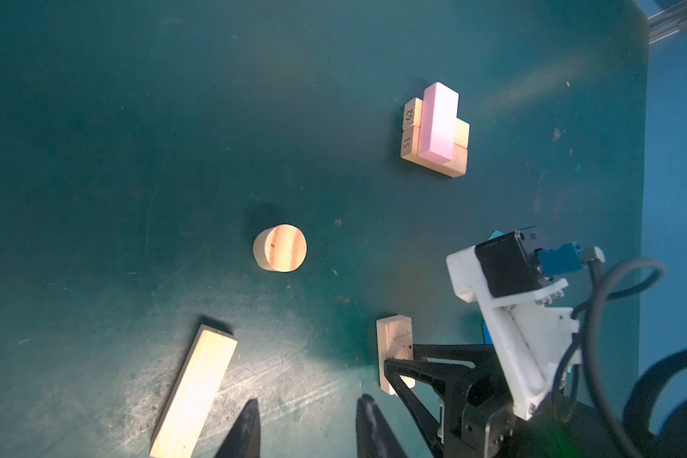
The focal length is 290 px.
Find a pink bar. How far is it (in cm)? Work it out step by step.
Position in the image: (439, 109)
Opposite edges: (421, 121), (455, 125)
Span in pixels = √((455 − 421)² + (125 − 121)²) = 34 px
Actual span ≈ 3.2 cm
Depth = focal length × actual span / span in pixels = 290 × 3.2 / 34 = 27.3 cm
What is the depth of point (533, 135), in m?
0.37
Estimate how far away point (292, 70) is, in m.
0.23
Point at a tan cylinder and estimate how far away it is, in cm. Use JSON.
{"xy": [280, 245], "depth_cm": 18.9}
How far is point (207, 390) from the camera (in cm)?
18.3
